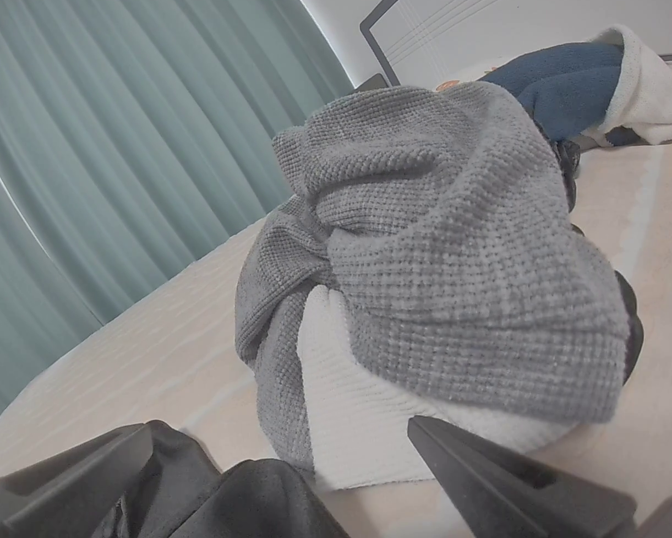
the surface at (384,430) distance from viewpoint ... 9.1 cm
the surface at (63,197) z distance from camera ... 91.1 cm
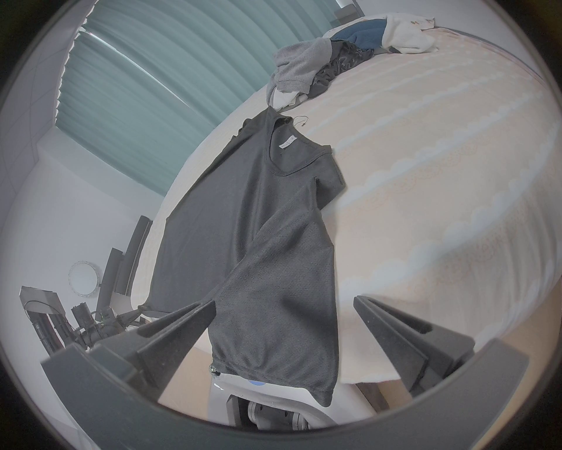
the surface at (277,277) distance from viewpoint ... 13.1 cm
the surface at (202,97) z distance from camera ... 115.1 cm
